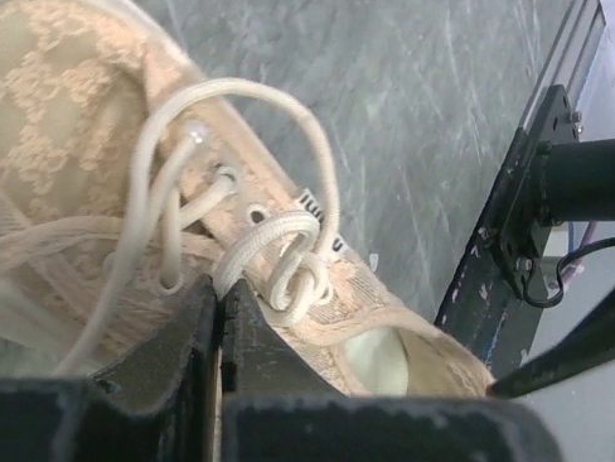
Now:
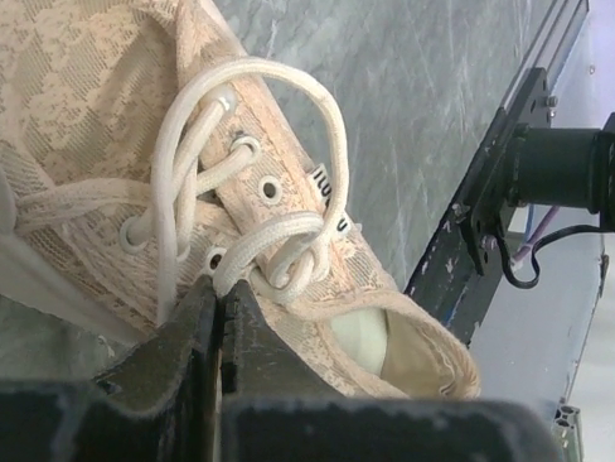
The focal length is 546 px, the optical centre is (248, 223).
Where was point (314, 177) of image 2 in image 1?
[301, 201]
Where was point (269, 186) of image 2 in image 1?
[256, 214]
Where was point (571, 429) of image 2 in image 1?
out of view
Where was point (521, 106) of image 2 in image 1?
[541, 124]
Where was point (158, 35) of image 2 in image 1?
[133, 85]
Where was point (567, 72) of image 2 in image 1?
[590, 87]
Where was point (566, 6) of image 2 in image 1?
[579, 23]
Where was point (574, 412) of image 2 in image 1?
out of view
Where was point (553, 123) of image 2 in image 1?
[581, 138]
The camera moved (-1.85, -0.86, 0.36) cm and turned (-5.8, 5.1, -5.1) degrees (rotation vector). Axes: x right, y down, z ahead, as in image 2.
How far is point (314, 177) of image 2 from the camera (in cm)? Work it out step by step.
Same point in image 1: (301, 201)
Lens distortion: small
Without the rotation = (301, 201) rotated by (5.8, -5.1, 5.1) degrees = (257, 148)
Disparity in x = 257 - 314 = -57 px
Pixels from centre = 257 - 248 = 9 px
Depth = (focal length * move right - pixels from centre * move ahead) / disparity = (546 * (-1.85) - 9 * 0.36) / (-57) = (-1010.1 - 3.24) / (-57) = -1013.34 / (-57) = 17.8 cm
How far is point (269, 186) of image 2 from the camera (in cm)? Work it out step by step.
Same point in image 1: (256, 214)
Lens distortion: small
Without the rotation = (256, 214) rotated by (5.8, -5.1, 5.1) degrees = (210, 157)
Disparity in x = 210 - 269 = -59 px
Pixels from centre = 210 - 248 = -38 px
Depth = (focal length * move right - pixels from centre * move ahead) / disparity = (546 * (-1.85) - (-38) * 0.36) / (-59) = (-1010.1 - (-13.68)) / (-59) = -996.42 / (-59) = 16.9 cm
